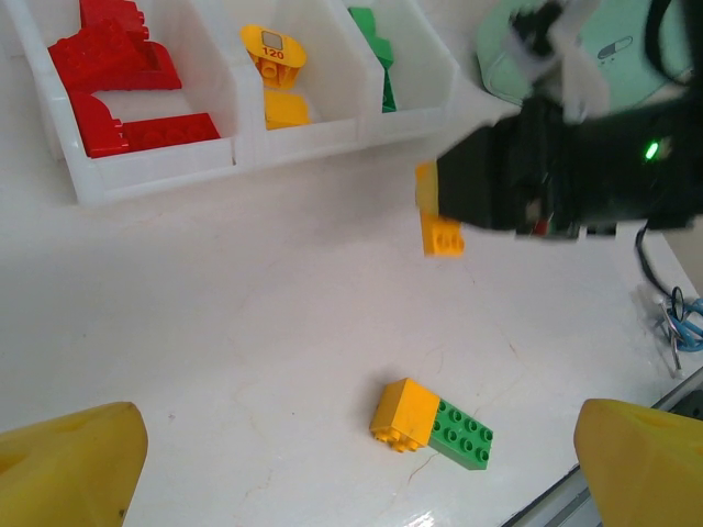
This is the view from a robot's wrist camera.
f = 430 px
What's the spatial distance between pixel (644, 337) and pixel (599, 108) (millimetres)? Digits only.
426
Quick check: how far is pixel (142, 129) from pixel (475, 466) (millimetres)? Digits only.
353
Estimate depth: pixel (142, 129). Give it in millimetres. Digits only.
304
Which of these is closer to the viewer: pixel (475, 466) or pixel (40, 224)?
pixel (40, 224)
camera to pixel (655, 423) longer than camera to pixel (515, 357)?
no
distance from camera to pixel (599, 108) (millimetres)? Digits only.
223
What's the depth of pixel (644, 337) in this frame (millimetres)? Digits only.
533
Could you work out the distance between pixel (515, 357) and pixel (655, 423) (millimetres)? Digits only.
361
